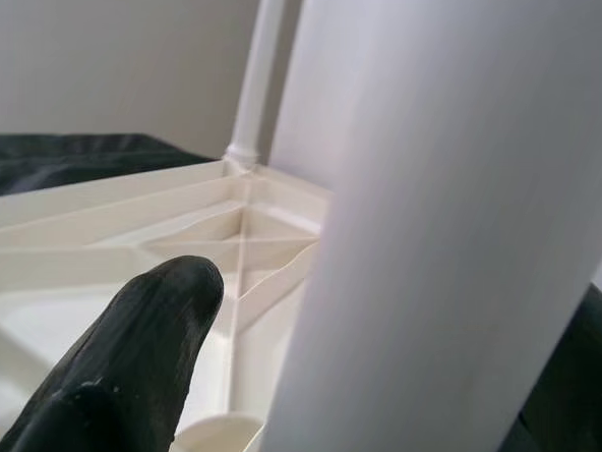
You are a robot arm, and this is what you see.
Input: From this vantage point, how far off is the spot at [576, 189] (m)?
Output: It's roughly 0.063 metres from the lens.
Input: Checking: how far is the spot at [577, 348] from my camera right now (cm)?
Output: Looks like 6.8 centimetres.
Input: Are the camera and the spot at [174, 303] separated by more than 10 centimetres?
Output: No
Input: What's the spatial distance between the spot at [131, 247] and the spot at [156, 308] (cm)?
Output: About 27.5 centimetres, straight-line.
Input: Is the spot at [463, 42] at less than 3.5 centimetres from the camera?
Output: No
